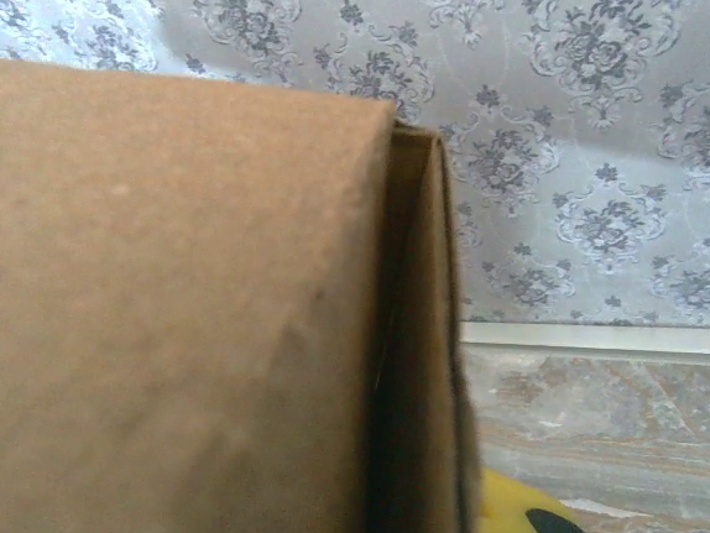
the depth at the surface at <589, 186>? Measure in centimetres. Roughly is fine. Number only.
30

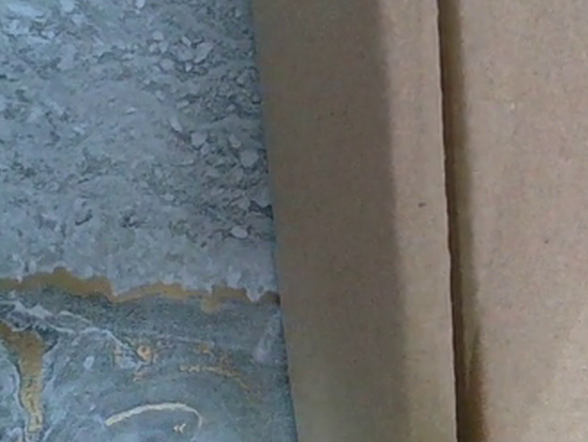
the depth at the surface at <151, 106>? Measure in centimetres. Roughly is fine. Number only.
12

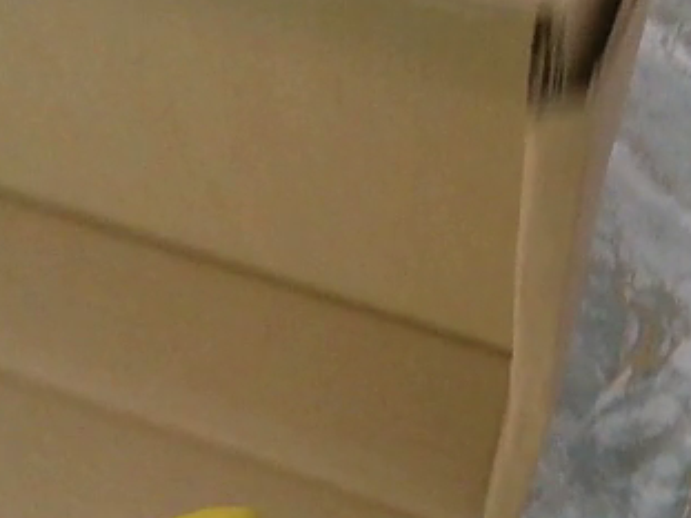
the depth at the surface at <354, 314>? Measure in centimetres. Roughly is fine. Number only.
26

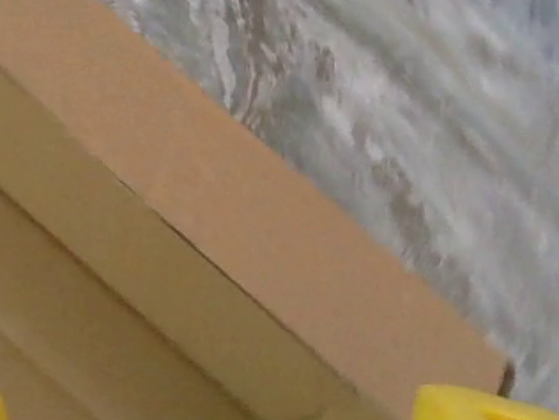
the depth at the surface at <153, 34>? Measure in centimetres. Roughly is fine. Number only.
42

